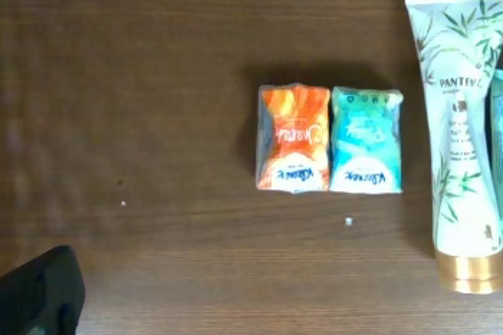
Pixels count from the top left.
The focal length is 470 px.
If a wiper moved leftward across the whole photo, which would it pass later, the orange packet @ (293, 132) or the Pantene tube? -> the orange packet
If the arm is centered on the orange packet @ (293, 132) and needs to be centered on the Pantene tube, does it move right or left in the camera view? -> right
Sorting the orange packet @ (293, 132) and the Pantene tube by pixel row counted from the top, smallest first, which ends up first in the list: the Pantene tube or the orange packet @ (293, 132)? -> the Pantene tube
